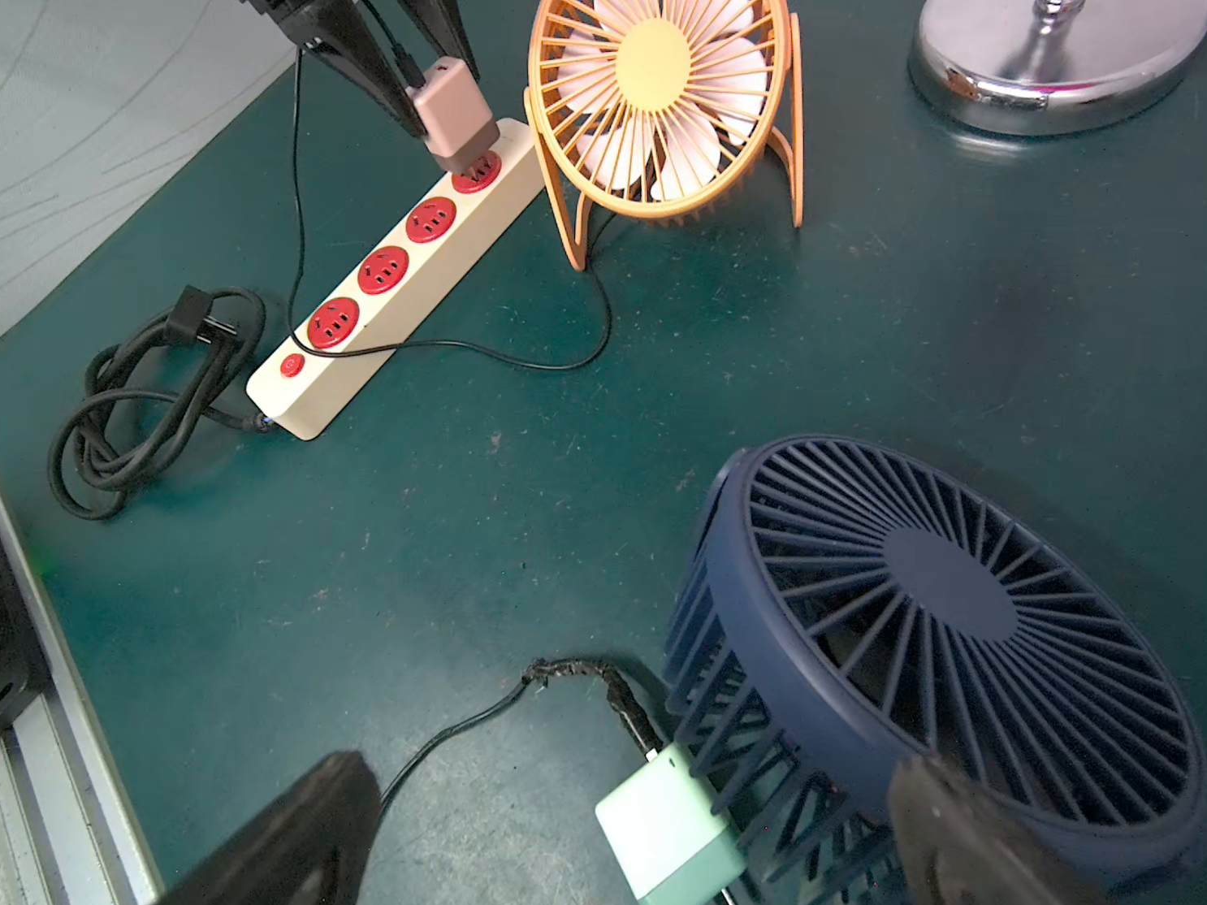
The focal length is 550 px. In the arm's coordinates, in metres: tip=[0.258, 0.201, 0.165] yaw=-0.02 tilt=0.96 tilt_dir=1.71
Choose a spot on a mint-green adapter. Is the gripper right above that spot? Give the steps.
Mint-green adapter: at (668, 843)
Where the gripper would land: (699, 785)
Gap right in the image ≈ -0.013 m
Gap up in the image ≈ -0.018 m
Image right, in the arm's axes = (cos(yaw), sin(yaw)) = (cos(-0.02), sin(-0.02)) = (1.000, -0.020)
Image up, in the arm's axes = (-sin(yaw), cos(yaw)) = (0.020, 1.000)
Move = gap right × image right + gap up × image up = -0.013 × (1.000, -0.020) + (-0.018) × (0.020, 1.000) = (-0.013, -0.018) m
Goal = tip + move = (0.258, 0.201) + (-0.013, -0.018) = (0.245, 0.183) m
Length of the move = √((-0.013)² + (-0.018)²) = 0.022 m
Lined up (within 0.02 m)? 0.022 ≥ 0.02, so no
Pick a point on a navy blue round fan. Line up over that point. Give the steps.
Navy blue round fan: at (947, 624)
Where the gripper would land: (699, 785)
Gap right in the image ≈ 0.074 m
Gap up in the image ≈ 0.035 m
Image right, in the arm's axes = (cos(yaw), sin(yaw)) = (cos(-0.02), sin(-0.02)) = (1.000, -0.020)
Image up, in the arm's axes = (-sin(yaw), cos(yaw)) = (0.020, 1.000)
Move = gap right × image right + gap up × image up = 0.074 × (1.000, -0.020) + 0.035 × (0.020, 1.000) = (0.075, 0.034) m
Goal = tip + move = (0.258, 0.201) + (0.075, 0.034) = (0.333, 0.235) m
Length of the move = √(0.075² + 0.034²) = 0.082 m
Lined up to begin with (within 0.02 m)? 0.082 ≥ 0.02, so no
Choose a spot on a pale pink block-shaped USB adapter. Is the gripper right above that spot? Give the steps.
Pale pink block-shaped USB adapter: at (454, 114)
Where the gripper would land: (699, 785)
Gap right in the image ≈ -0.119 m
Gap up in the image ≈ 0.327 m
Image right, in the arm's axes = (cos(yaw), sin(yaw)) = (cos(-0.02), sin(-0.02)) = (1.000, -0.020)
Image up, in the arm's axes = (-sin(yaw), cos(yaw)) = (0.020, 1.000)
Move = gap right × image right + gap up × image up = -0.119 × (1.000, -0.020) + 0.327 × (0.020, 1.000) = (-0.112, 0.329) m
Goal = tip + move = (0.258, 0.201) + (-0.112, 0.329) = (0.146, 0.530) m
Length of the move = √((-0.112)² + 0.329²) = 0.348 m
Lined up (within 0.02 m)? 0.348 ≥ 0.02, so no
